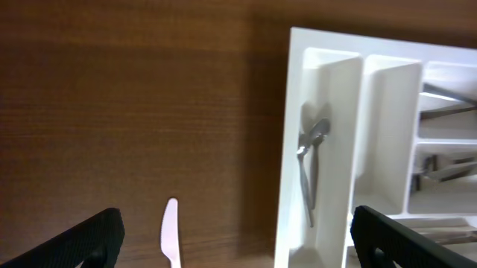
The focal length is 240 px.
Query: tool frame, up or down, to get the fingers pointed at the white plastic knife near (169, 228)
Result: Down.
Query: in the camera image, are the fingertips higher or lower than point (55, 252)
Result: Higher.
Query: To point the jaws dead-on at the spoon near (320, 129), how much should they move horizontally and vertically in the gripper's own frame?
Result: Right 106 millimeters / down 61 millimeters.
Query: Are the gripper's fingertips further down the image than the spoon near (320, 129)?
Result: Yes.
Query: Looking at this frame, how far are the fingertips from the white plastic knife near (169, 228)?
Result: 250 millimeters.
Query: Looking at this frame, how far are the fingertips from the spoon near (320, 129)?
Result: 249 millimeters.
